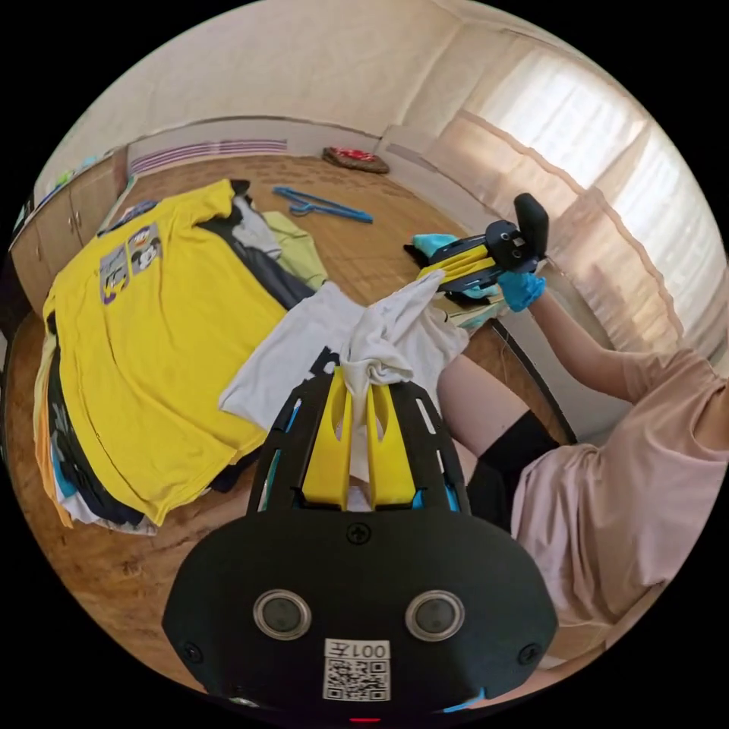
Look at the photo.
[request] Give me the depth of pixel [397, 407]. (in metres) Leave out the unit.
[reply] 0.094
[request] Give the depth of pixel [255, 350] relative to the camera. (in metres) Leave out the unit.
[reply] 0.273
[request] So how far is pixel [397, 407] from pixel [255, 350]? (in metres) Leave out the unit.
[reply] 0.250
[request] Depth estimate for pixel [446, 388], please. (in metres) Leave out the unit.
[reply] 0.462
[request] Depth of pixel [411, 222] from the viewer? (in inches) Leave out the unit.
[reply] 36.8
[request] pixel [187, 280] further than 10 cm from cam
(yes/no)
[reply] Yes
